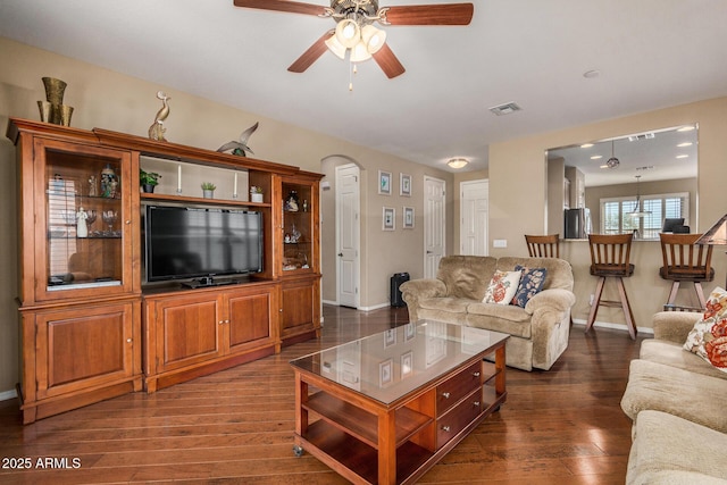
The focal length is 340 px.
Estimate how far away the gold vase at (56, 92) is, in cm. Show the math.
Edges: (54, 78), (54, 104)
Physical span: about 17.9 cm
Apparent span = 104 - 78 = 26 px
Distance = focal length * physical span / apparent span = 340 * 17.9 / 26 = 234.1 cm
